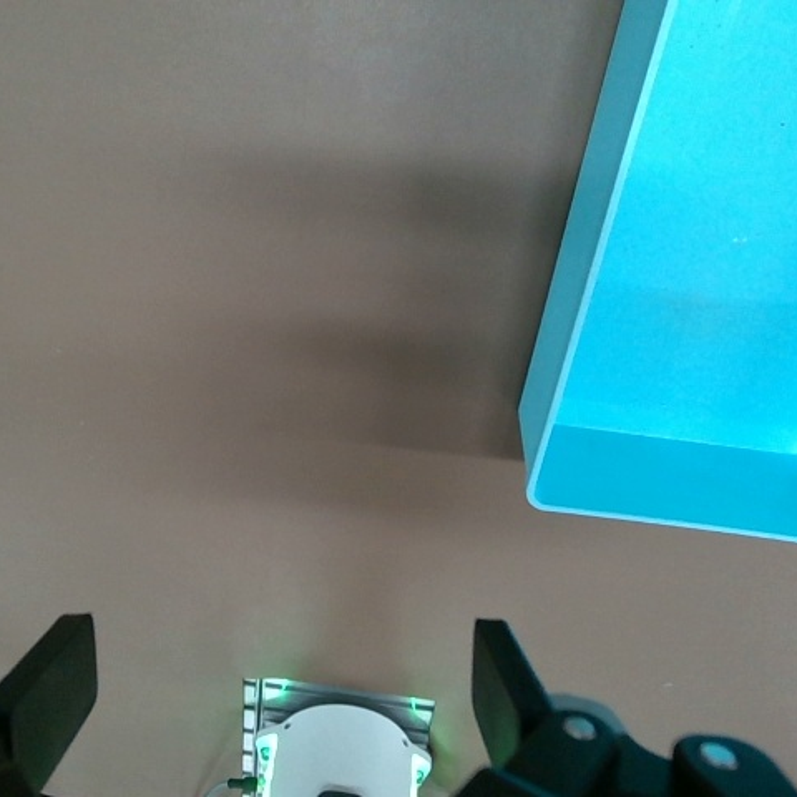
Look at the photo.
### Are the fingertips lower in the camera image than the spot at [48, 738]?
No.

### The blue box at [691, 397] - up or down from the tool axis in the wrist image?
Up.

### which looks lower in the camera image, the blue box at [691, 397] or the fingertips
The fingertips.

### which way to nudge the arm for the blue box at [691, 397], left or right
Right.

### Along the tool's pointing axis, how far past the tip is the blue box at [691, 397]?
31 cm.

